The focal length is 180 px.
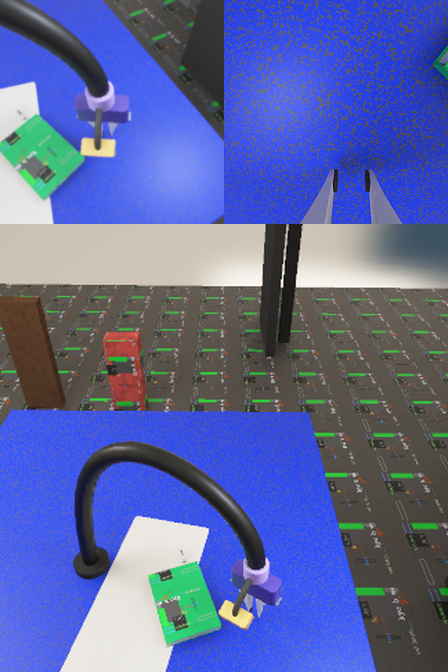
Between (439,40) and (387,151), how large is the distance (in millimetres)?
78

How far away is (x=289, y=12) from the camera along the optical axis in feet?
0.304

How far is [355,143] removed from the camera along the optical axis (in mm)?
115

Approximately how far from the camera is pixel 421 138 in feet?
0.353

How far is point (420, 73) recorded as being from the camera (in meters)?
0.095

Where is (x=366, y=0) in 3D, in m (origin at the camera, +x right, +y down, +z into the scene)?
(0.015, -0.062, 0.085)

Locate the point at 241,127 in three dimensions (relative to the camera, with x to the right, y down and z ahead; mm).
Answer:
(-72, 11, 123)

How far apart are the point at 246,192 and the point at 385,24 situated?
180 mm

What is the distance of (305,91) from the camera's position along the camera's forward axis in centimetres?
10.7

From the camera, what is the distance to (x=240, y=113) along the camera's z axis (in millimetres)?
119

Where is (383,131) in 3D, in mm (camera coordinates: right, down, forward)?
(30, 12, 109)

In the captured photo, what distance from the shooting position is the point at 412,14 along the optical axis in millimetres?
84

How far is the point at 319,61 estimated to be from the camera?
0.330ft

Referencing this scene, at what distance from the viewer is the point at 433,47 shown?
88 millimetres

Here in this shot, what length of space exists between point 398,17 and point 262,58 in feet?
0.278
